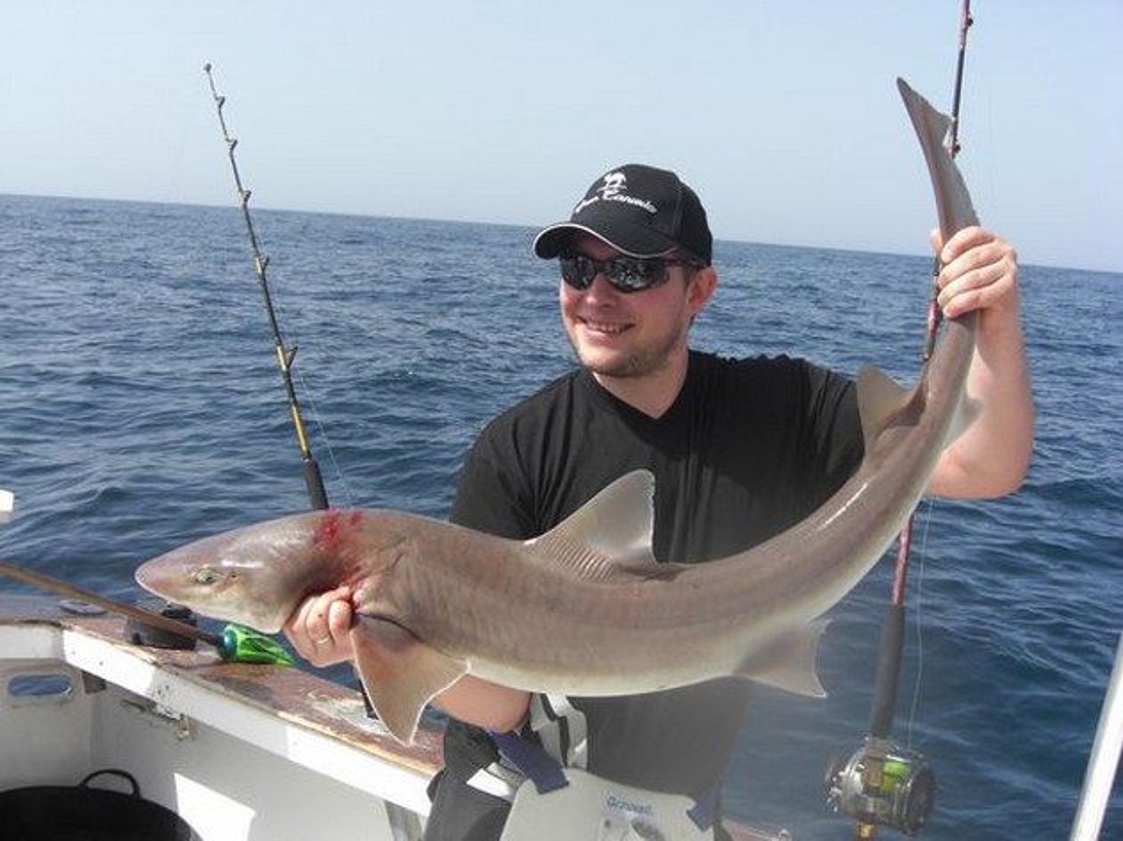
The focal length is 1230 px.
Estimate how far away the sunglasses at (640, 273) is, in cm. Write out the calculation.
Endpoints: (559, 261), (703, 267)
Real size ≈ 16.7 cm
Apparent size = √((703 - 559)² + (267 - 261)²) = 144 px
Distance from the camera = focal length · real size / apparent size = 1230 · 16.7 / 144 = 142.6 cm
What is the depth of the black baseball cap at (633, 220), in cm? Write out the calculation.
Endpoints: (533, 240), (713, 245)
Real size ≈ 20.9 cm
Apparent size = √((713 - 533)² + (245 - 240)²) = 180 px
Distance from the camera = focal length · real size / apparent size = 1230 · 20.9 / 180 = 142.8 cm
